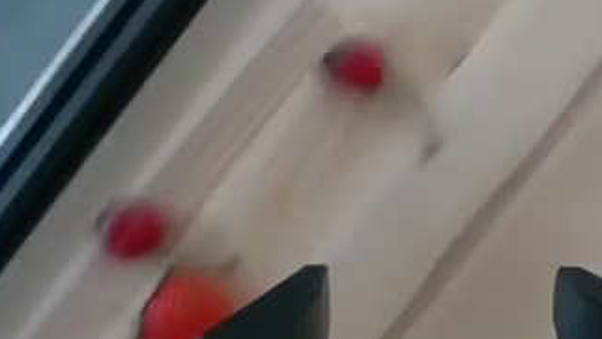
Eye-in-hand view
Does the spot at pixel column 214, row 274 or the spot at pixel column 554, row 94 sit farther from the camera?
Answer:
spot at pixel column 214, row 274
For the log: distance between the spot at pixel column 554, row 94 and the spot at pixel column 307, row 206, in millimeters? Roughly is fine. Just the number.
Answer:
95
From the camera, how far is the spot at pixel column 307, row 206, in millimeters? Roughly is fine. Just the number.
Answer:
221
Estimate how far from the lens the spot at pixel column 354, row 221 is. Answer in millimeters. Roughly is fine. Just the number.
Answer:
214
